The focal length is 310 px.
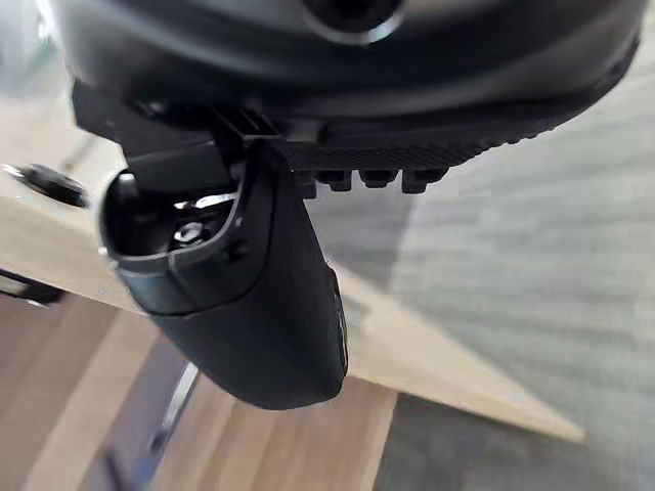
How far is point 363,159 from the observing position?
0.072 metres

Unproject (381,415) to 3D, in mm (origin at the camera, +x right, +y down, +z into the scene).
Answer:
(128, 453, 849)

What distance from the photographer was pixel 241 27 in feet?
0.121

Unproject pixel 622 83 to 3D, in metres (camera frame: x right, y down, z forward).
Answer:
(0.832, -0.487, 0.870)

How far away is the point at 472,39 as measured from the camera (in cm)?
3.9

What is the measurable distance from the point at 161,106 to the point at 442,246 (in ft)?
3.386

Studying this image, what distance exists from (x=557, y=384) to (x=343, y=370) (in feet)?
2.528

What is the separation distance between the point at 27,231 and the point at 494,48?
9.29 inches

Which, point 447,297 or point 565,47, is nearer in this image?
point 565,47

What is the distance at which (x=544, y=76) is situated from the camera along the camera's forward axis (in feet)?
0.143

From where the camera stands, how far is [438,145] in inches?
2.36

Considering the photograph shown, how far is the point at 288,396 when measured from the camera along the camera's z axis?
0.066 meters

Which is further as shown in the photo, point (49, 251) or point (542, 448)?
point (542, 448)

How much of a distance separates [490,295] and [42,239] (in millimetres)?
885

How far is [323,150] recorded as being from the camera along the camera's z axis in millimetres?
65

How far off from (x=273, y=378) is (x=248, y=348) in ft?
0.037

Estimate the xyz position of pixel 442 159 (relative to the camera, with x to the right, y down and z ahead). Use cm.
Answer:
(2.6, -2.2, 7.4)

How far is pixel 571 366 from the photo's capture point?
651 mm

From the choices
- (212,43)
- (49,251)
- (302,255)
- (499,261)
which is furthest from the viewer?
(499,261)

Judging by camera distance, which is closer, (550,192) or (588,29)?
(588,29)

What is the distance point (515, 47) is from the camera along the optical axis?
0.039 metres

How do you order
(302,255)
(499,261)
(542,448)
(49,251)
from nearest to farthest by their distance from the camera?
(302,255) < (49,251) < (542,448) < (499,261)

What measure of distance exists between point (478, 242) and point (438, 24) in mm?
977
